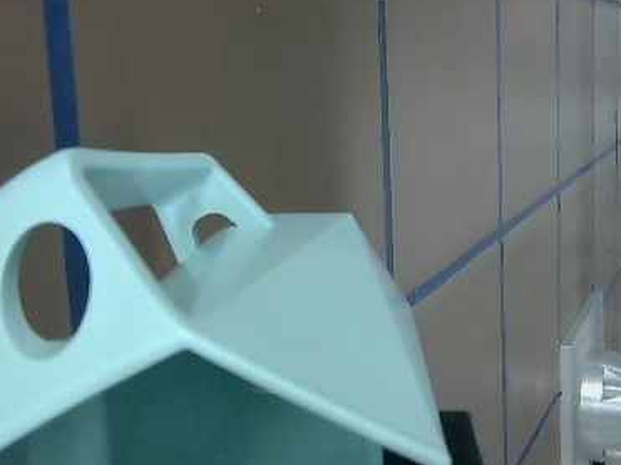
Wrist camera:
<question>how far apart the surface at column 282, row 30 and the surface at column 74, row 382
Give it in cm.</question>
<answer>25.6 cm</answer>
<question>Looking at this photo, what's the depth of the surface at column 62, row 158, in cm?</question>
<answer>14.9 cm</answer>
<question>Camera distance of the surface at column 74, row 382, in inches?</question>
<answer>4.9 in</answer>
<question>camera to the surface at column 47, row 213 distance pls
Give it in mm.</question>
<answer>143 mm</answer>
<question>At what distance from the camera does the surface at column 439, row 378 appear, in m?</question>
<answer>0.560 m</answer>
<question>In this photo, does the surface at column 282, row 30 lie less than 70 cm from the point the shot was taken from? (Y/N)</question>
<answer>Y</answer>
